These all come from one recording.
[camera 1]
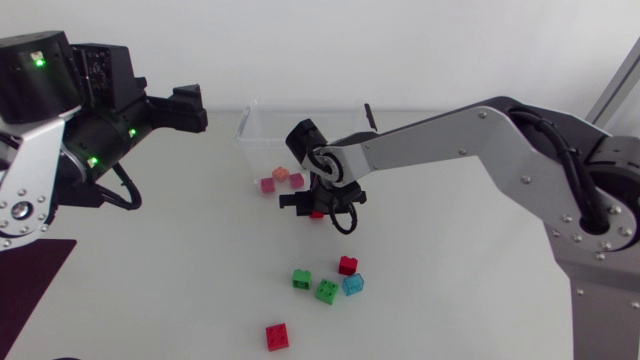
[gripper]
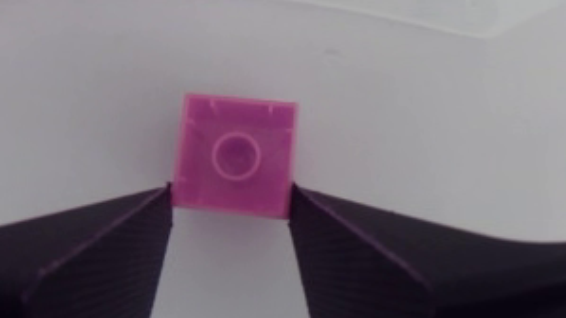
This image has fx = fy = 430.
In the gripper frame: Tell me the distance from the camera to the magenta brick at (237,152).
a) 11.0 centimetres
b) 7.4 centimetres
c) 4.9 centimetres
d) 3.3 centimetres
a
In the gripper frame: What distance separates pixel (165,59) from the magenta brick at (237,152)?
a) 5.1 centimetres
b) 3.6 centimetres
a
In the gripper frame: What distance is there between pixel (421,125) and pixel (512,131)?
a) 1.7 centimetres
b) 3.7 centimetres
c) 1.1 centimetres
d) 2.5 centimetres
b
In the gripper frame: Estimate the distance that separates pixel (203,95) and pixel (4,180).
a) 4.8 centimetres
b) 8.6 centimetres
b
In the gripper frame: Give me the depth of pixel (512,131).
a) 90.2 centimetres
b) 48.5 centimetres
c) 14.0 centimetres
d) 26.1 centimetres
c
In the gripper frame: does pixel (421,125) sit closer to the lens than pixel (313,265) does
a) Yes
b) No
b
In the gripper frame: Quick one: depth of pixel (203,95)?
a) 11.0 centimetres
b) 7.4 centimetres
a
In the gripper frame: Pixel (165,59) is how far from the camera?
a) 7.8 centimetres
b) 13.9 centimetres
b
